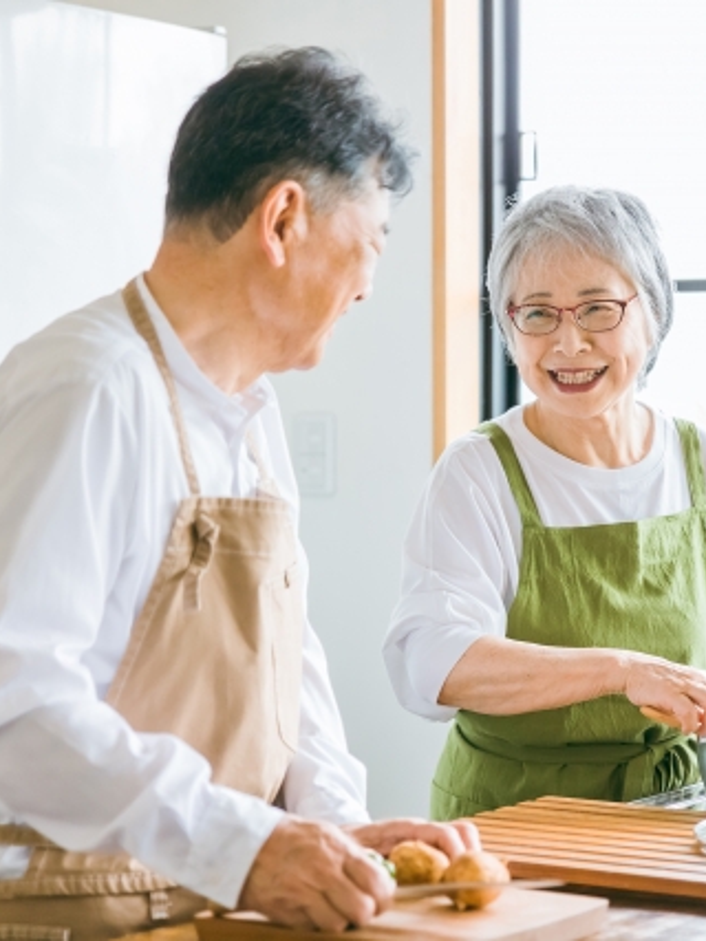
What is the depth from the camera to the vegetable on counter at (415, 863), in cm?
139.1
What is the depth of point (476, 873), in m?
1.352
